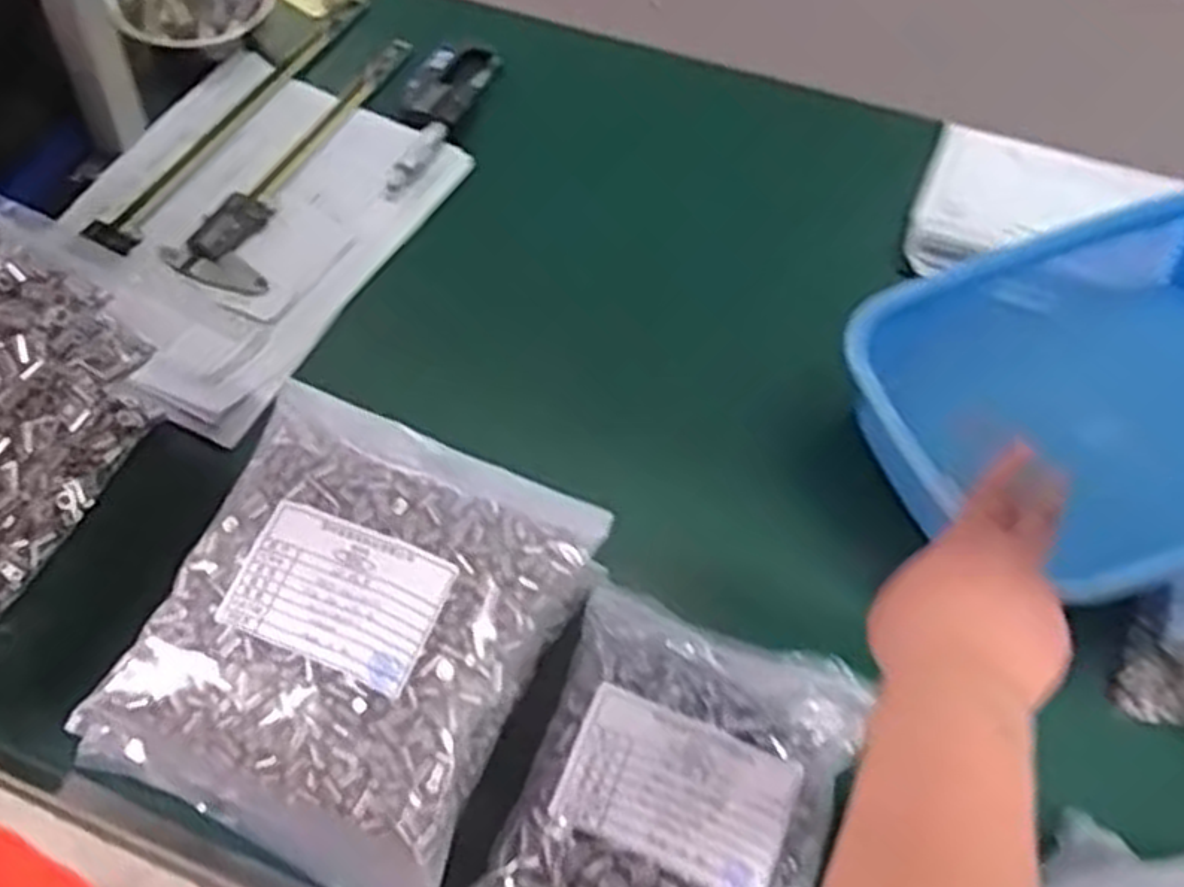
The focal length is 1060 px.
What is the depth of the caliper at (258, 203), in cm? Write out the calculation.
Edges: (403, 42), (211, 289)
Physical size ~ 22.5 cm
Apparent size = sqrt((403 - 211)**2 + (289 - 42)**2) = 313 px
Distance from the camera = focal length * physical size / apparent size = 1060 * 22.5 / 313 = 76.2 cm
